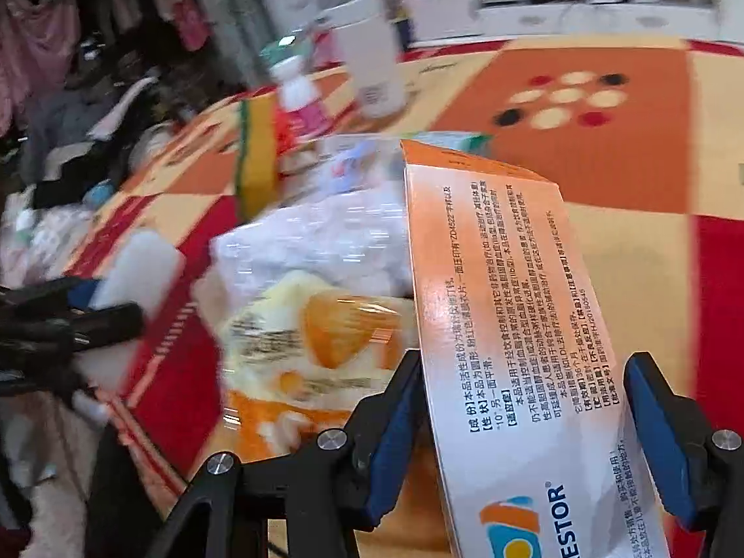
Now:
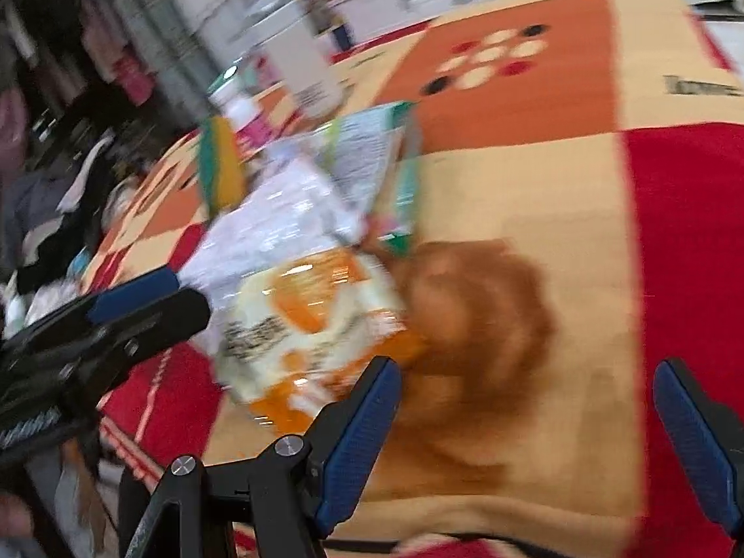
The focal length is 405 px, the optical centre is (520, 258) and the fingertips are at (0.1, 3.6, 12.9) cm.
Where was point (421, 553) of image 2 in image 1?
out of view
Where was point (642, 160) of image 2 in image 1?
[711, 252]
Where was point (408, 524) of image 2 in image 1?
out of view
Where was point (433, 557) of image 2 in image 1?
out of view
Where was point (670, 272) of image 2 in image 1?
[724, 376]
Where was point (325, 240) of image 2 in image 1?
[382, 276]
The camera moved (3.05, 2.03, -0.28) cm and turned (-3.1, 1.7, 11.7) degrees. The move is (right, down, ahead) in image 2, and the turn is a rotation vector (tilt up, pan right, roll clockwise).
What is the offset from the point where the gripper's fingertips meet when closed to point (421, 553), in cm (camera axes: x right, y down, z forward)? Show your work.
Match in image 1: out of view, so can't triangulate
Estimated depth ≈ 12.5 cm
Right of the camera ≈ -3.9 cm
Down from the camera ≈ 11.6 cm
Offset = (right, down, depth) - fingertips = (-3.9, 11.6, 12.5) - (0.1, 3.6, 12.9) = (-4.0, 8.0, -0.4) cm
Is that point where the fingertips would close? no
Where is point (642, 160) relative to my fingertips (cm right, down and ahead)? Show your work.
Match in image 1: (711, 252)
Lens distortion: too large to triangulate
Estimated depth ≈ 22.9 cm
Right of the camera ≈ 7.3 cm
Down from the camera ≈ -5.9 cm
Offset = (right, down, depth) - fingertips = (7.3, -5.9, 22.9) - (0.1, 3.6, 12.9) = (7.2, -9.5, 10.0) cm
Is that point where the fingertips would close? no
